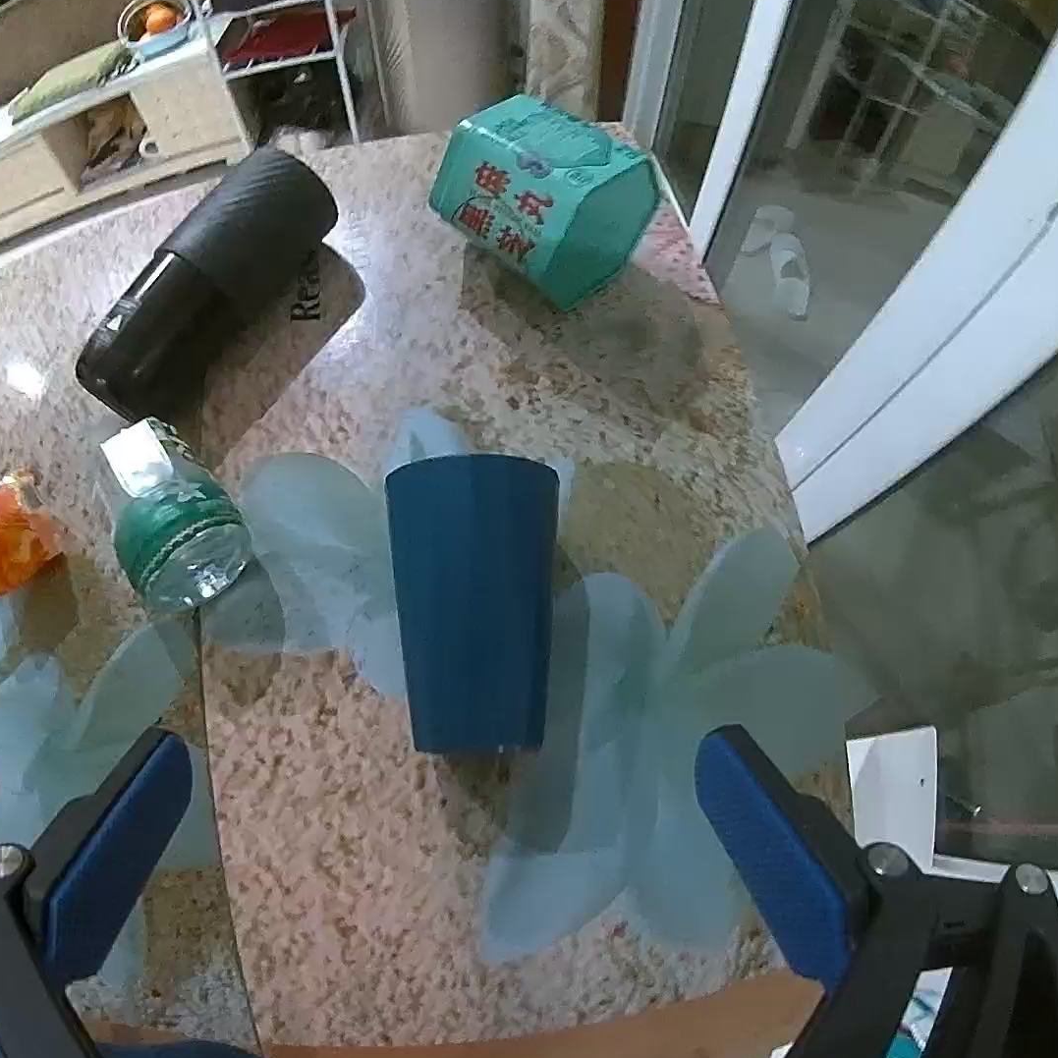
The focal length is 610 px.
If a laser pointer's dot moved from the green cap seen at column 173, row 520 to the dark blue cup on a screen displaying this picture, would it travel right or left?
Right
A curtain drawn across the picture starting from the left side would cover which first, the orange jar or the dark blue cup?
The orange jar
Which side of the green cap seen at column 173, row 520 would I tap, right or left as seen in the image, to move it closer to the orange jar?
Right
